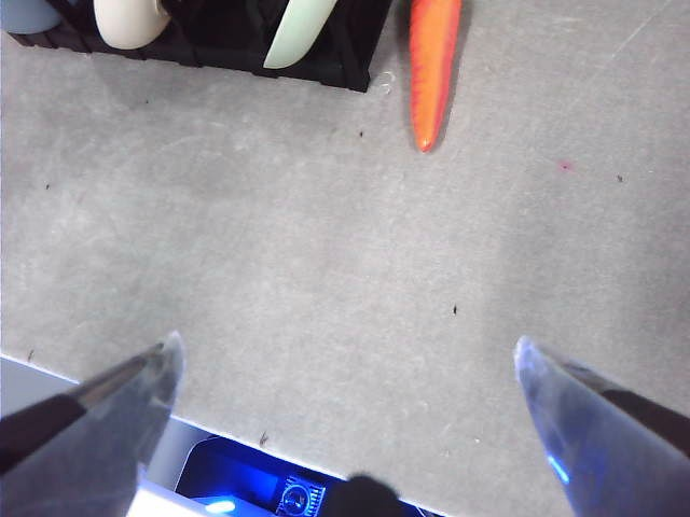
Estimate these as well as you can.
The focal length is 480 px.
The horizontal offset in the image from the tool tip to the orange-red toy carrot seen at (435, 21) is six centimetres to the right.
Counting only the direction the gripper points, the orange-red toy carrot seen at (435, 21) is ahead of the jaw tips by thirty centimetres.
